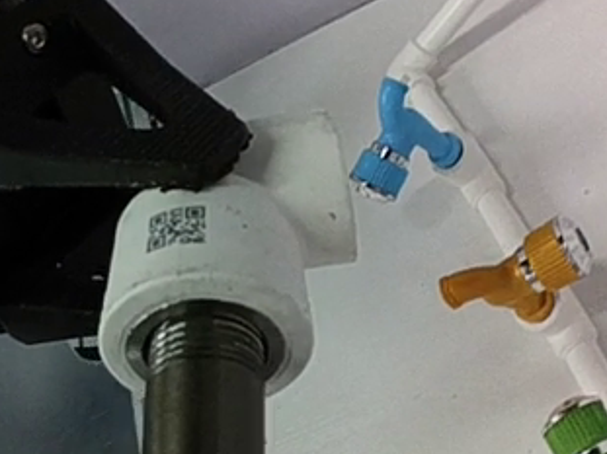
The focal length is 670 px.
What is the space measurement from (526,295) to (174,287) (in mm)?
317

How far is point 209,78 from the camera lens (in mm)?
804

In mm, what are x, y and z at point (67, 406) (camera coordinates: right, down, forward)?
(-222, 172, 595)

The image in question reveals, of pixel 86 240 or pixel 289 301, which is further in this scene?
pixel 86 240

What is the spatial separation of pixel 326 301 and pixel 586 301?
0.21 meters

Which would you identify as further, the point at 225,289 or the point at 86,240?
the point at 86,240

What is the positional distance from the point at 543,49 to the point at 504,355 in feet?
1.02

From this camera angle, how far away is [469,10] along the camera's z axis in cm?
59.6

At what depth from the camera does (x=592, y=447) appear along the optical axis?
0.32 metres

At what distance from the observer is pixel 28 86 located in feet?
0.48

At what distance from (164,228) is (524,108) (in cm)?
53.9

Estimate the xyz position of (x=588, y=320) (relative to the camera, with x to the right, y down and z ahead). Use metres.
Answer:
(0.203, 0.064, 0.446)

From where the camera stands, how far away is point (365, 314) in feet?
1.79

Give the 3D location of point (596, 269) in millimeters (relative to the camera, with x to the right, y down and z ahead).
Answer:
(229, 31, 492)

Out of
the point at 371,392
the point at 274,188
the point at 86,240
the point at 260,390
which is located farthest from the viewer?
the point at 371,392

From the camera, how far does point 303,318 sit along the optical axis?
118mm

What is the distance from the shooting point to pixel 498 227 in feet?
1.70

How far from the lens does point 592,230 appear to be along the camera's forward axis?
51.0 cm

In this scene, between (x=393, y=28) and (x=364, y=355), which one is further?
(x=393, y=28)

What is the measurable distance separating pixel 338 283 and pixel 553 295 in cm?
19.8

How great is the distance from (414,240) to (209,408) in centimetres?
47.6

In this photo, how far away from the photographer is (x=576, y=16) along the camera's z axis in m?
0.62

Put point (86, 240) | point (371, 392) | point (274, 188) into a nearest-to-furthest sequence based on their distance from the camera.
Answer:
1. point (274, 188)
2. point (86, 240)
3. point (371, 392)
